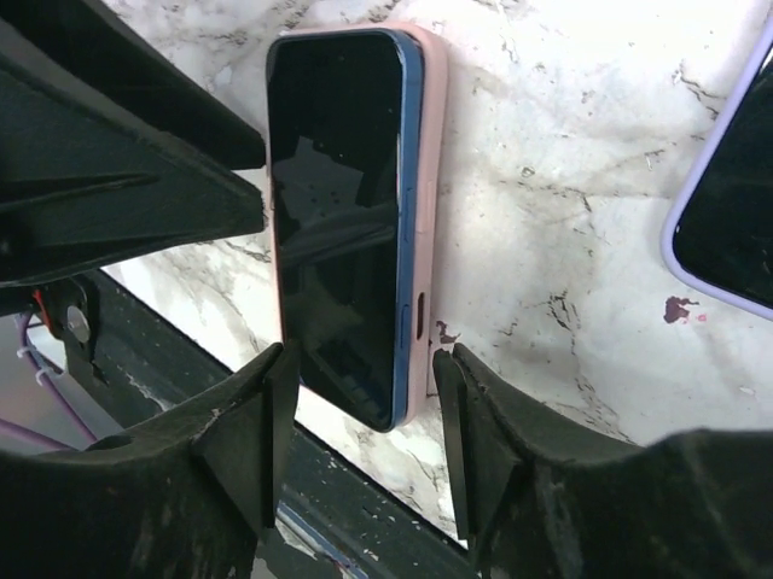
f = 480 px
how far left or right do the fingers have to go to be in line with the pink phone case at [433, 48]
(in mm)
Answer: right: 19
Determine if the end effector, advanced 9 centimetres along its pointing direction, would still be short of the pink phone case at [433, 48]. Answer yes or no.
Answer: no
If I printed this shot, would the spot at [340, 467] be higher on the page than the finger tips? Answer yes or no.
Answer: no
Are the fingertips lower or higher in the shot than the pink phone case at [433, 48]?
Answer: lower
